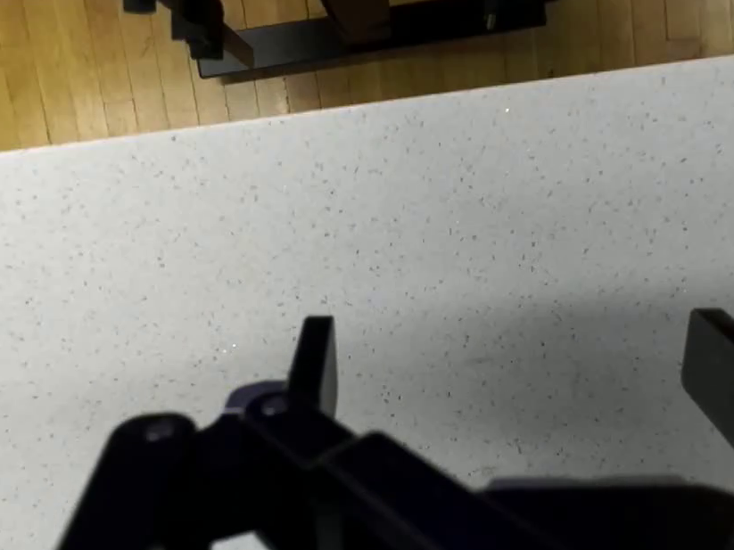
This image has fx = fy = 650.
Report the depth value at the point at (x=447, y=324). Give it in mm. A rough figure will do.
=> 384
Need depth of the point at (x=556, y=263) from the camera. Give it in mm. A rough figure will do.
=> 375
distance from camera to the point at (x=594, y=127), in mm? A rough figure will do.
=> 361
